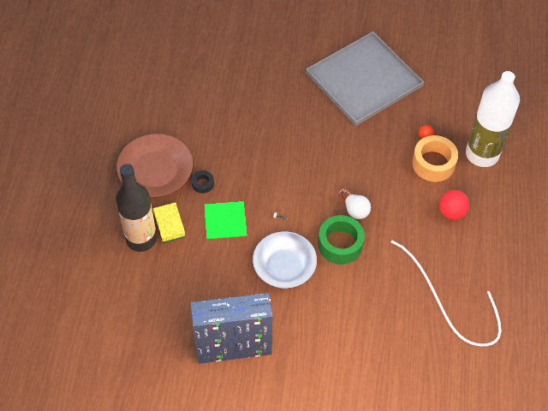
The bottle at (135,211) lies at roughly seven feet from the camera.
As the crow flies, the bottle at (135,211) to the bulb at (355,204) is two feet.
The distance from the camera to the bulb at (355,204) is eight feet.
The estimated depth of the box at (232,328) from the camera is seven feet.
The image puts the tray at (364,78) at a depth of nine feet.
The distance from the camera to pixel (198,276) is eight feet.
